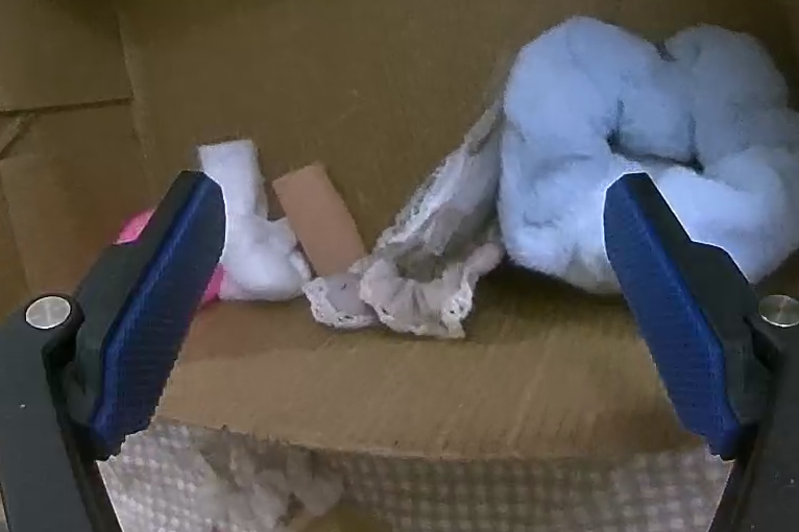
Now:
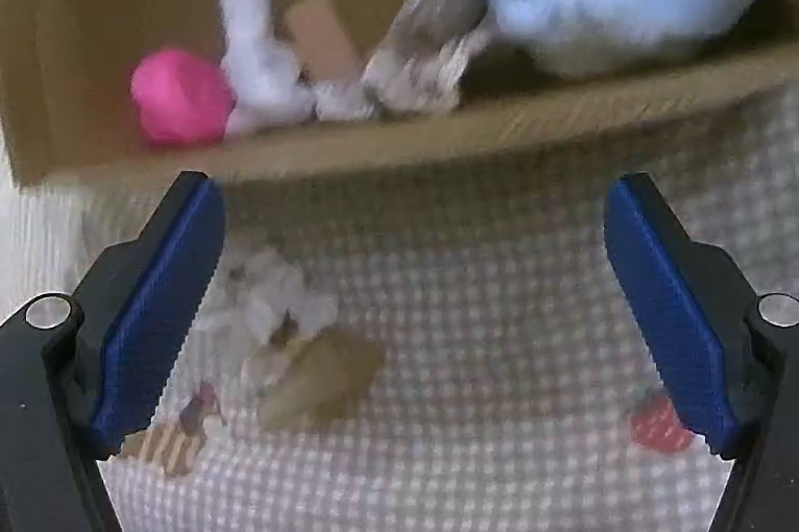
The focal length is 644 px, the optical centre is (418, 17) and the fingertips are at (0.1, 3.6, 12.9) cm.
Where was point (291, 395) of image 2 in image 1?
out of view
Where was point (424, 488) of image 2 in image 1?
out of view
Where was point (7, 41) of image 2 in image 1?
out of view
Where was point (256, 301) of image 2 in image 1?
[260, 489]
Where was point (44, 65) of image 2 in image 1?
[19, 237]
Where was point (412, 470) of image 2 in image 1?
out of view
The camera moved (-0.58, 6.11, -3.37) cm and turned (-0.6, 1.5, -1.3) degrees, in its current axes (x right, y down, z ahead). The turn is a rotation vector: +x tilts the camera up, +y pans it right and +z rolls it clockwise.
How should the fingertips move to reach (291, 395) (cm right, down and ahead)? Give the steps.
Same point in image 1: out of view, so can't triangulate
Depth by eye ≈ 21.3 cm
Right of the camera ≈ -4.9 cm
Down from the camera ≈ 14.5 cm
From the fingertips = (right, down, depth) - fingertips = (-4.9, 14.5, 21.3) - (0.1, 3.6, 12.9) = (-5.0, 10.9, 8.4) cm
Would the fingertips close on that exact spot? no
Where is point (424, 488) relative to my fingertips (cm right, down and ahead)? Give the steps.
Same point in image 1: out of view, so can't triangulate
Depth by eye ≈ 18.1 cm
Right of the camera ≈ 0.2 cm
Down from the camera ≈ 16.5 cm
From the fingertips = (right, down, depth) - fingertips = (0.2, 16.5, 18.1) - (0.1, 3.6, 12.9) = (0.1, 12.9, 5.2) cm
Would the fingertips close on that exact spot? no
